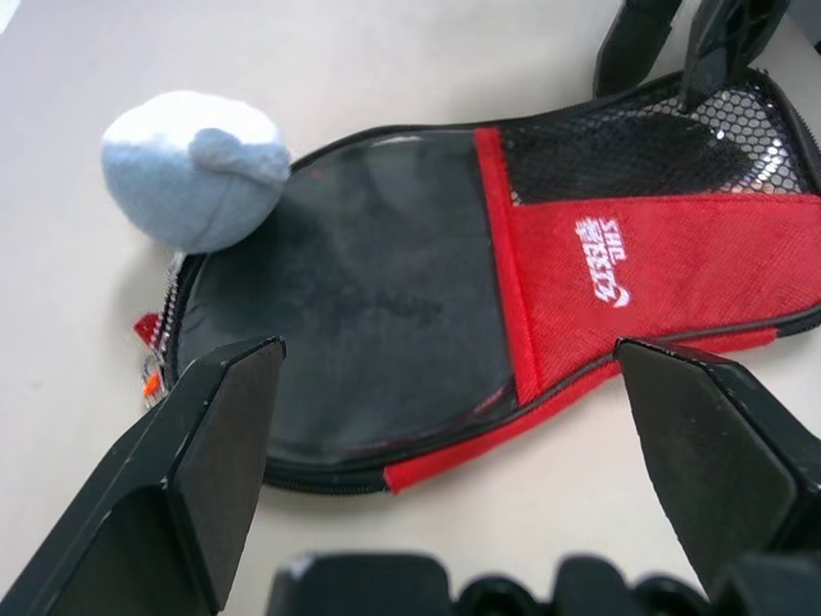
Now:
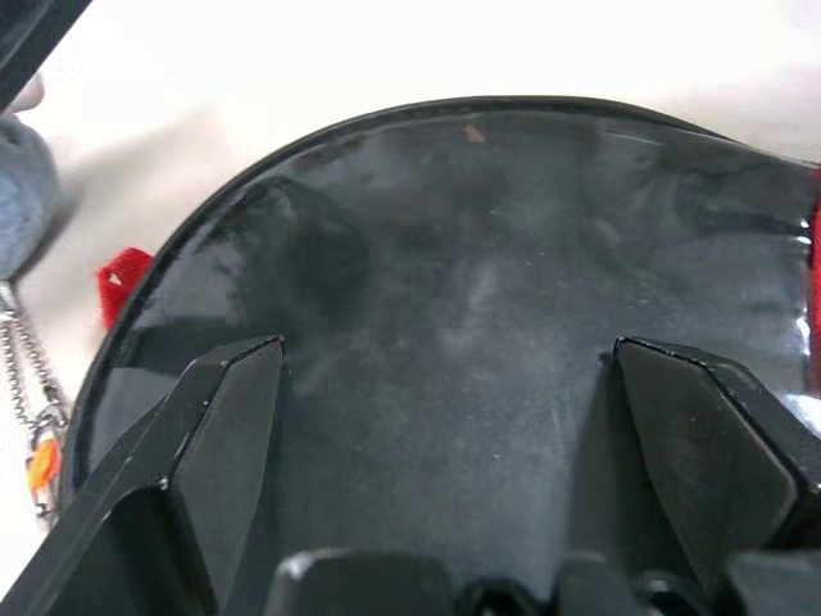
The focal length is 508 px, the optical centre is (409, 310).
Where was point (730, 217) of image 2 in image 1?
[603, 126]
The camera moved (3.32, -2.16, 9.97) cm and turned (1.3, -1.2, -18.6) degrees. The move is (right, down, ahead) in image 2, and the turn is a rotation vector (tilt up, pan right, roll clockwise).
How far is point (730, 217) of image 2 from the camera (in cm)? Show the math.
In image 1: (603, 126)
Lens distortion: small
Without the rotation = (603, 126) rotated by (-1.3, 1.2, 18.6) degrees = (661, 210)
Shift in x = 661 − 730 = -69 px
Pixels from centre = 661 − 409 = 252 px
Depth = (focal length × move right − pixels from centre × move ahead) / shift = (508 × 3.32 − 252 × 9.97) / (-69) = (1686.56 − 2512.44) / (-69) = -825.88 / (-69) = 12.0 cm
